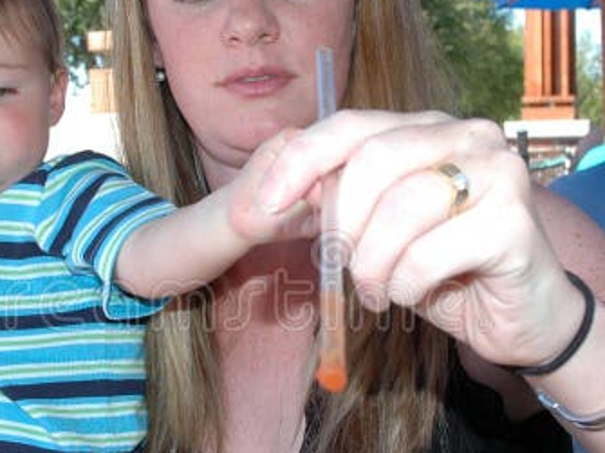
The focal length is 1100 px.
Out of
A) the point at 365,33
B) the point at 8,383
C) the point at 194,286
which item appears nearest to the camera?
the point at 194,286

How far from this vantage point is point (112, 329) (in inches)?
57.3

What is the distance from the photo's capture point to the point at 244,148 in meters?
1.58

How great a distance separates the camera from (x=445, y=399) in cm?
140

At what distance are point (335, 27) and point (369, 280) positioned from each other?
2.84ft

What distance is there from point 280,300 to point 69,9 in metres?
21.4

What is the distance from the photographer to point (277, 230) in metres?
0.90

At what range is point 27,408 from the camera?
138 cm

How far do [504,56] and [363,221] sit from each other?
35130 mm

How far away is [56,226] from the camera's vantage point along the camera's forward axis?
138 centimetres

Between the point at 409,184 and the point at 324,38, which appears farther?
the point at 324,38

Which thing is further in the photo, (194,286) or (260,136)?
(260,136)

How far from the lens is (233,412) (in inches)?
60.8

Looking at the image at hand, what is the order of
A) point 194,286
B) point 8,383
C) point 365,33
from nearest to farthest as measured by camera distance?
point 194,286, point 8,383, point 365,33

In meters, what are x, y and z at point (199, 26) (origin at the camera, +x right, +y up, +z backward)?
(-0.15, 0.28, -1.55)

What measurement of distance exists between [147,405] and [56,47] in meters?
0.58

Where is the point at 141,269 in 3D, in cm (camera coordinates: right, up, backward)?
(-17, -5, -117)

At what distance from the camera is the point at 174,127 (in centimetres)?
177

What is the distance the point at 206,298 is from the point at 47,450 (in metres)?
0.35

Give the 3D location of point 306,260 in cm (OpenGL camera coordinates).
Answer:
(0, -5, -164)

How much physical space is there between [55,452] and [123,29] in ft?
2.39

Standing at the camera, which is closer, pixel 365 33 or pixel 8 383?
pixel 8 383

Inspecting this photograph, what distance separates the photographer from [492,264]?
0.83 metres
